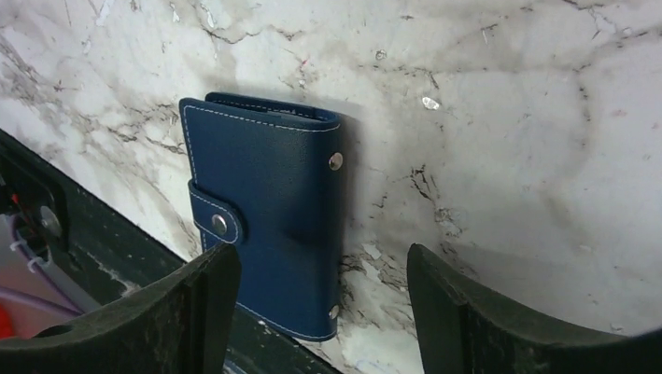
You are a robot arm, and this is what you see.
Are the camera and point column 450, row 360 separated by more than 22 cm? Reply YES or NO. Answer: NO.
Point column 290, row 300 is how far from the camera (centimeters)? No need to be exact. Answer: Around 18 cm.
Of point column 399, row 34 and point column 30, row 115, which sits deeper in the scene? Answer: Point column 30, row 115.
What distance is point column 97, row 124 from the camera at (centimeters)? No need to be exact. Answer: Around 26 cm.
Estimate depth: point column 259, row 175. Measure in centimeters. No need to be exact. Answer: Around 16 cm.
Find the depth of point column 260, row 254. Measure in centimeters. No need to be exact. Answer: Around 18 cm.
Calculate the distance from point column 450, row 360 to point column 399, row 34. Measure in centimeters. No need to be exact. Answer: Around 10 cm.
